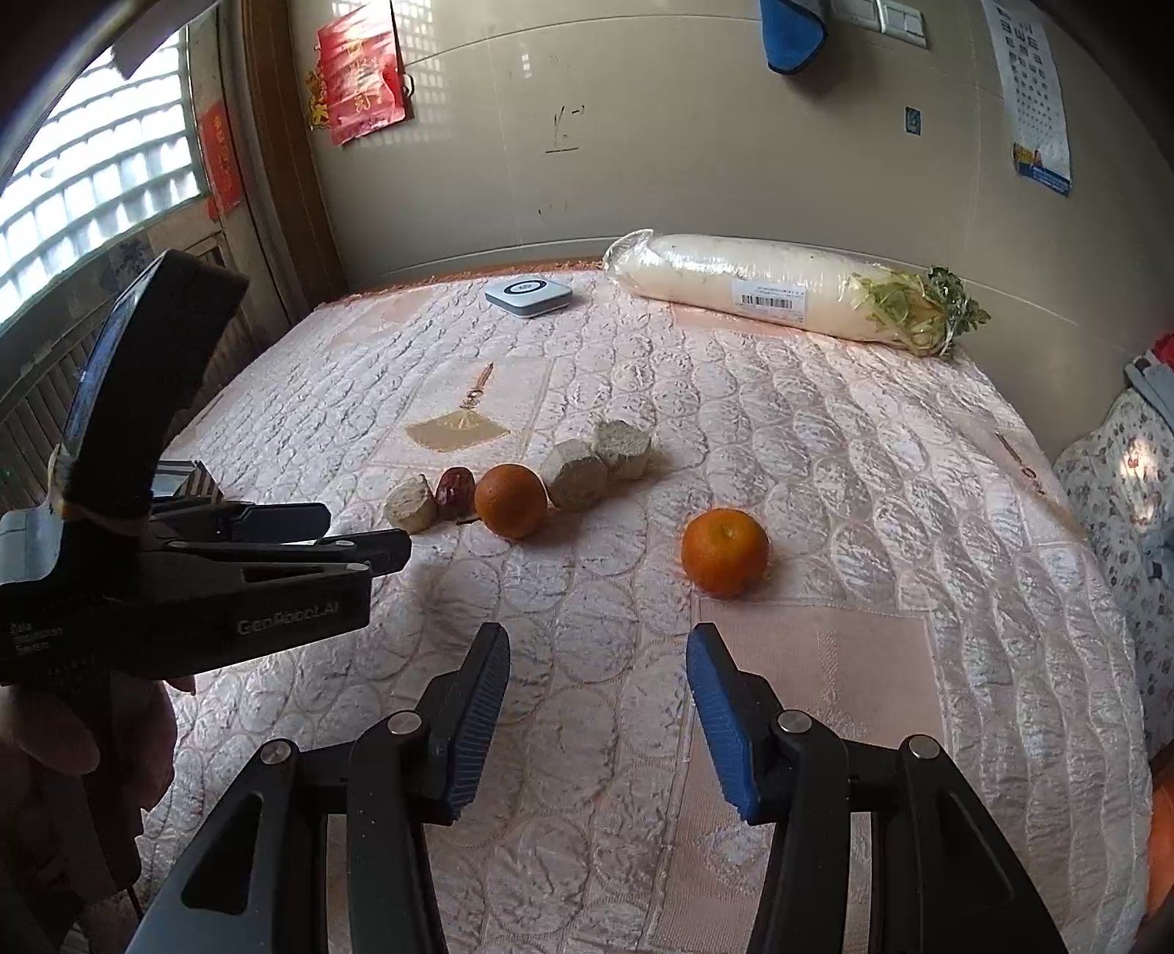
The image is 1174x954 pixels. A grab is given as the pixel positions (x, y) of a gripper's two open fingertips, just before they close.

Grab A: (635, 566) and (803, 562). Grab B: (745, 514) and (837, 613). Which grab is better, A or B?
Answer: A

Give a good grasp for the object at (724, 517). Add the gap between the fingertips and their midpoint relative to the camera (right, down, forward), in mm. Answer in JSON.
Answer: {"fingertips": [[654, 550], [790, 578]], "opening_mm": 56, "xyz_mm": [52, 17, 172]}

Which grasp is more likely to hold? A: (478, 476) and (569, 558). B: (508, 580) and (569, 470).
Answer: A

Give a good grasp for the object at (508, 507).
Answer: [[463, 575], [531, 464]]

